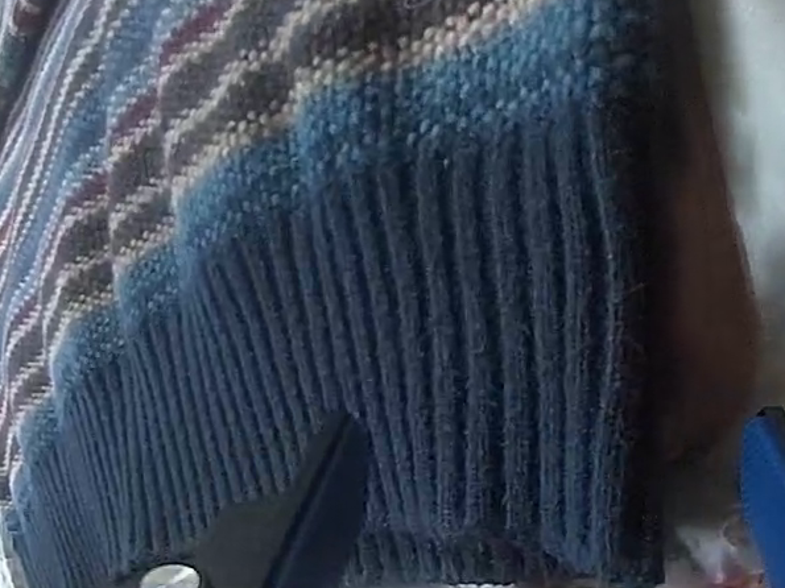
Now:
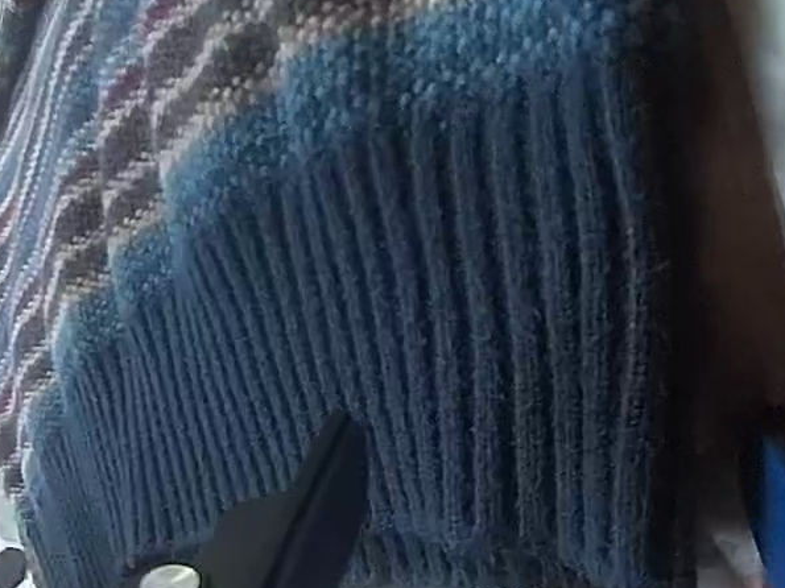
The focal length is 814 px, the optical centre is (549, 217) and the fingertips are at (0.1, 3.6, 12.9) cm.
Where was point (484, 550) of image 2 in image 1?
[473, 541]
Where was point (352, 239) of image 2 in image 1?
[359, 262]
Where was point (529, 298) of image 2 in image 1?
[520, 315]
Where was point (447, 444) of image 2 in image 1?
[442, 447]
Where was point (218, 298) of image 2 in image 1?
[225, 316]
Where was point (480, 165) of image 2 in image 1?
[479, 198]
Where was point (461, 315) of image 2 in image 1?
[457, 331]
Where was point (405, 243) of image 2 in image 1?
[408, 266]
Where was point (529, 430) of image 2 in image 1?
[517, 432]
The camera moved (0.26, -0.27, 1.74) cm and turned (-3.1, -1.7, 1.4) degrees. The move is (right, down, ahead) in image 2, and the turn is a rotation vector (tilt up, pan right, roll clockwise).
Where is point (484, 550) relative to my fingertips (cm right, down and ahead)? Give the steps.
In image 1: (473, 541)
Lens distortion: large, but it has little effect on this depth
Corrected for the turn = (473, 541) rotated by (3.1, 1.7, -1.4) degrees = (506, 492)
Parallax in y = 492 - 550 = -58 px
Pixels from centre = 492 - 217 = 275 px
Depth = (focal length * move down - pixels from centre * move ahead) / parallax = (814 * (-0.27) - 275 * 1.74) / (-58) = (-219.78 - 478.5) / (-58) = -698.28 / (-58) = 12.0 cm
Right of the camera ≈ -1.0 cm
Down from the camera ≈ 5.2 cm
Offset = (right, down, depth) - fingertips = (-1.0, 5.2, 12.0) - (0.1, 3.6, 12.9) = (-1.1, 1.6, -0.9) cm
Between the fingers? maybe
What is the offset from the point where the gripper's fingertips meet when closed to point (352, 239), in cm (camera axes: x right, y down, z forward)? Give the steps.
In image 1: (359, 262)
Lens distortion: small
Corrected for the turn = (359, 262) rotated by (3.1, 1.7, -1.4) degrees = (385, 222)
Parallax in x = 385 - 352 = 33 px
Pixels from centre = 385 - 549 = -164 px
Depth = (focal length * move right - pixels from centre * move ahead) / parallax = (814 * 0.26 - (-164) * 1.74) / 33 = (211.64 - (-285.36)) / 33 = 497 / 33 = 15.1 cm
Right of the camera = (x - centre x) * depth / focal length = (352 - 549) * 15.1 / 814 = -3.7 cm
Down from the camera = (y - centre y) * depth / focal length = (239 - 217) * 15.1 / 814 = 0.4 cm
Offset = (right, down, depth) - fingertips = (-3.7, 0.4, 15.1) - (0.1, 3.6, 12.9) = (-3.8, -3.2, 2.2) cm
Between the fingers? no
